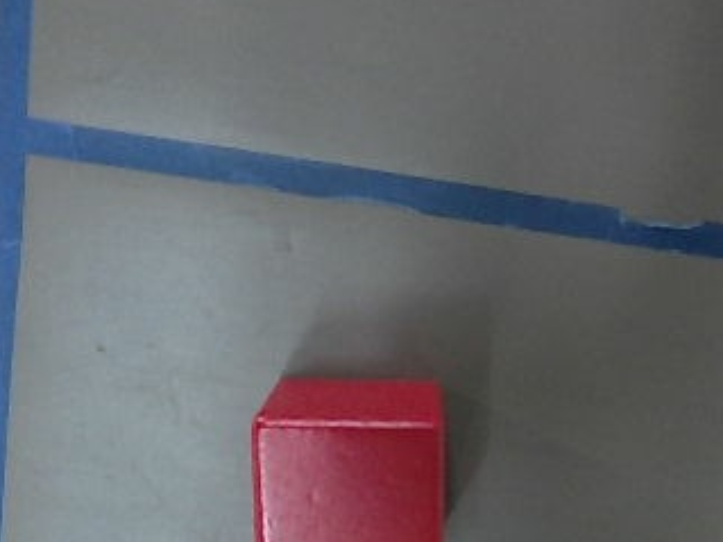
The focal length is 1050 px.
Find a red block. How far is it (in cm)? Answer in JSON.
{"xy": [347, 447], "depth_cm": 26.5}
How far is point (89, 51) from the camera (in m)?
0.294
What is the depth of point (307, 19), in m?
0.289
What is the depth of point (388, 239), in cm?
30.3
